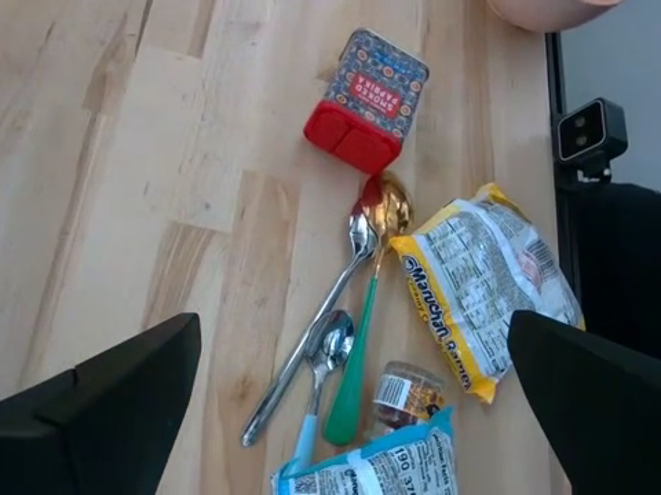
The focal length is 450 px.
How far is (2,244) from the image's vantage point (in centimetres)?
25.0

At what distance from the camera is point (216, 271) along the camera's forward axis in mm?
287

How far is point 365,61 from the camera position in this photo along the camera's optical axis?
0.318m

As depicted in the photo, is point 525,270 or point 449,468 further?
point 525,270

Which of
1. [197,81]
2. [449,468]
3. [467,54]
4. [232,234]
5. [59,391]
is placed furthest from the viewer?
[467,54]

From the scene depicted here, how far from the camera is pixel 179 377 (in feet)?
0.305

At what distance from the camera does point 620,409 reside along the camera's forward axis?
2.93 inches

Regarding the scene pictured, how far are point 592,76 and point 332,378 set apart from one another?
1956 mm

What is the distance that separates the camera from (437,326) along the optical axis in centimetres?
30.6

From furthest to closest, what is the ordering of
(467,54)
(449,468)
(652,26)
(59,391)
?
(652,26)
(467,54)
(449,468)
(59,391)

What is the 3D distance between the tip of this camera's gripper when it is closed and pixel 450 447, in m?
0.189

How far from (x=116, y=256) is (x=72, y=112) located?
0.335ft

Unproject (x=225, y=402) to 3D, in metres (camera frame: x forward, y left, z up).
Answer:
(0.267, 0.064, -0.094)

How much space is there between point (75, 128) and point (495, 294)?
29.7cm

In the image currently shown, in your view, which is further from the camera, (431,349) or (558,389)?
(431,349)

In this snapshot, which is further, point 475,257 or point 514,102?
point 514,102

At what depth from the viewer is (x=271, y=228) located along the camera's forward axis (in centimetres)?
30.8

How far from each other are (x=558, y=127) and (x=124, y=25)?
14.69 inches

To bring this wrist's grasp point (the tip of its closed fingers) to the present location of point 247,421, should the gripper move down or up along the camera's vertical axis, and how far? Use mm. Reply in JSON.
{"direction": "down", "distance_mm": 86}

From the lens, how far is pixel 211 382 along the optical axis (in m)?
0.268

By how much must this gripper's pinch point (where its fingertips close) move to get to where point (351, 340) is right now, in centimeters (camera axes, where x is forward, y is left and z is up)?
(18.7, -0.8, -4.2)

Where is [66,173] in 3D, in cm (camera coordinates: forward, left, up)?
(27.2, 16.5, 4.6)

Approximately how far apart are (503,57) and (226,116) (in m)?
0.279

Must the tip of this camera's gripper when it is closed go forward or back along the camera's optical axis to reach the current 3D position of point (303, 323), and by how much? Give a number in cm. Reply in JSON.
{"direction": "forward", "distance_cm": 18.7}

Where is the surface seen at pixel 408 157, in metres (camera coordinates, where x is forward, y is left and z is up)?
(0.363, -0.062, 0.073)

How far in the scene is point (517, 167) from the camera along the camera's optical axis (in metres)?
0.399
